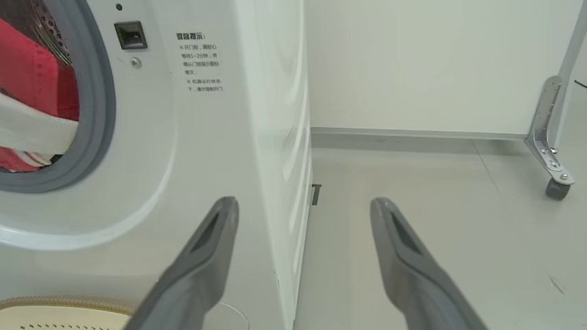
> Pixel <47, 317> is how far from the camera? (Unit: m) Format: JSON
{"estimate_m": 0.437}
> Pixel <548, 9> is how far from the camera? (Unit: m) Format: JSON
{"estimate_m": 0.670}
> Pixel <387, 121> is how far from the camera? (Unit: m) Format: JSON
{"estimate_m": 0.872}
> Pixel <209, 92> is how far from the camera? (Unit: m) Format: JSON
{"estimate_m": 0.262}
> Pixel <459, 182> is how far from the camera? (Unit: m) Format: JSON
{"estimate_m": 0.818}
